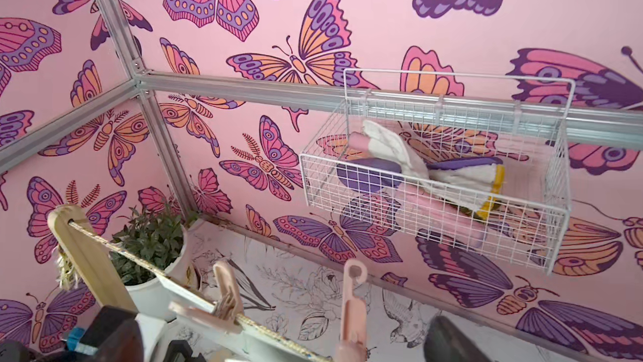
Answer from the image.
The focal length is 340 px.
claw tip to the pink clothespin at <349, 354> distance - 94mm
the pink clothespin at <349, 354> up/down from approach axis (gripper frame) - down 75mm
